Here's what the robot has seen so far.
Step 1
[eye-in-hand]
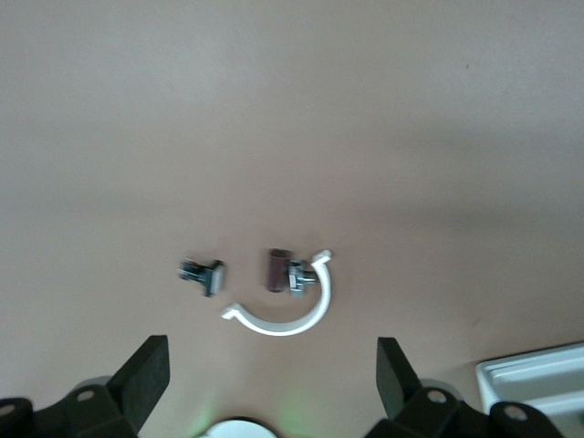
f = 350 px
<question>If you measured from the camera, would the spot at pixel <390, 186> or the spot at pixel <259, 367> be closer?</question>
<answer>spot at pixel <390, 186></answer>
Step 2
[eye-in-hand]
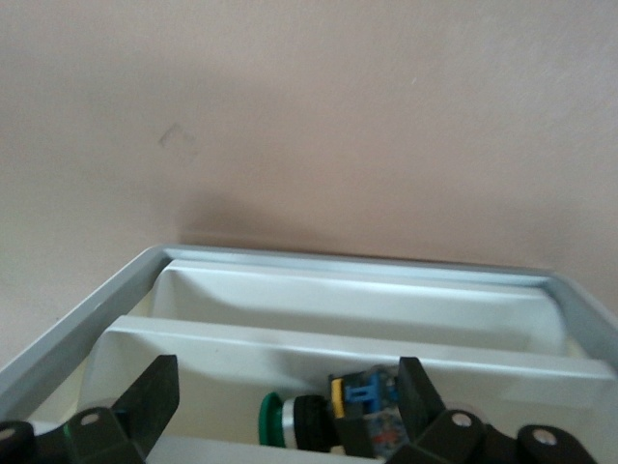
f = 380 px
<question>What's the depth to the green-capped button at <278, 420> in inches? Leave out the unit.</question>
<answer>7</answer>
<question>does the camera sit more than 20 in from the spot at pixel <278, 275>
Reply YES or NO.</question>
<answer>NO</answer>
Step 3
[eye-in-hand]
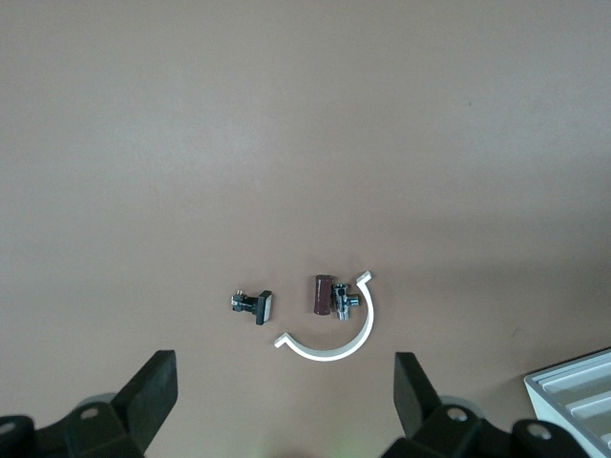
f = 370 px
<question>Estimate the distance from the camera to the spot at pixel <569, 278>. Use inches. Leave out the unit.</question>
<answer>24</answer>
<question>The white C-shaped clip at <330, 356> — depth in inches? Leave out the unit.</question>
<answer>24</answer>
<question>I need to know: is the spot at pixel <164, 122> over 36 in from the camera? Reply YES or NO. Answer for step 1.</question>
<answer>NO</answer>
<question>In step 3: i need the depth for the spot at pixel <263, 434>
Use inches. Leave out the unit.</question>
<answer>26</answer>
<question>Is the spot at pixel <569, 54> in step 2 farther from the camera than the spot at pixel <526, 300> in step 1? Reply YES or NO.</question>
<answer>NO</answer>
